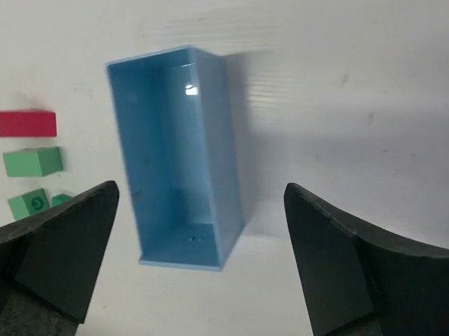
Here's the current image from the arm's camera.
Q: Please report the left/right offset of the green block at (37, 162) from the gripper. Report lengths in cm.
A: 19.1 centimetres to the left
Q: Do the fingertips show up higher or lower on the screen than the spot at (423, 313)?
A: higher
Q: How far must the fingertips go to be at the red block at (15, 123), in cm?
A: 29.0 centimetres
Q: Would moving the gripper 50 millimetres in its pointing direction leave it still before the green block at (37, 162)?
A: yep
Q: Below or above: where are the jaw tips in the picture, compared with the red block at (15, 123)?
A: below
